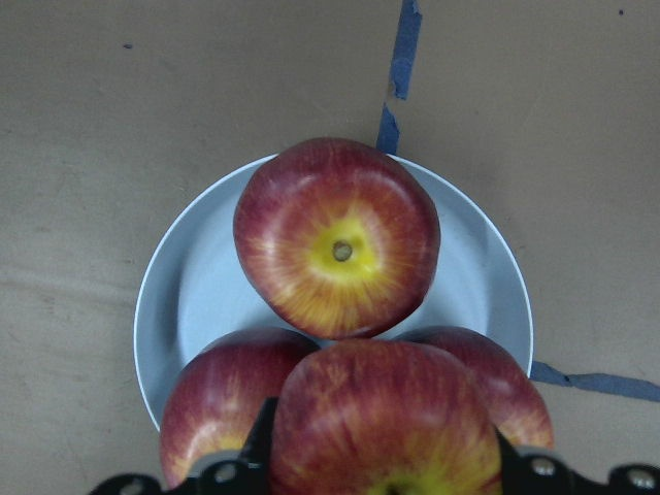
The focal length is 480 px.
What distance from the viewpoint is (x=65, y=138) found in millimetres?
228

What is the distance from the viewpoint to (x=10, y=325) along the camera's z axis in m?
0.240

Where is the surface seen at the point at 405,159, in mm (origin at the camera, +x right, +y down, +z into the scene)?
(33, -40, 226)

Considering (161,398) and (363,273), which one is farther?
(161,398)

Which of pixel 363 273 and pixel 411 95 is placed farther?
pixel 411 95

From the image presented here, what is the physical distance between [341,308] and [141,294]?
0.105m

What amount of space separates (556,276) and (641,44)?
11.3 cm

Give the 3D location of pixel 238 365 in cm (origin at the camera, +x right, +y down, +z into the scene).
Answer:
(-3.8, 4.7, 18.4)

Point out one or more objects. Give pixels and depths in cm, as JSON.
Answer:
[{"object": "held apple", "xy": [382, 423], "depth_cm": 10.4}, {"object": "plate", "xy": [191, 294], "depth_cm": 23.0}]

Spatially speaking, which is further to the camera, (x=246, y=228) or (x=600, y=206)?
(x=600, y=206)

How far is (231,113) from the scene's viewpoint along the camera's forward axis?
0.225 metres

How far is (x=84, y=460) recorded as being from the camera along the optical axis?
0.817ft

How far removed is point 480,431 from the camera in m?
0.108

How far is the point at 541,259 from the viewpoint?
23.1cm

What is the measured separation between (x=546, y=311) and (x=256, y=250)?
15.3 centimetres

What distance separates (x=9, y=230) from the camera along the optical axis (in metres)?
0.234

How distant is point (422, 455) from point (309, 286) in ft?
0.233

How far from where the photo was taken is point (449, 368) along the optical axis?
0.384ft
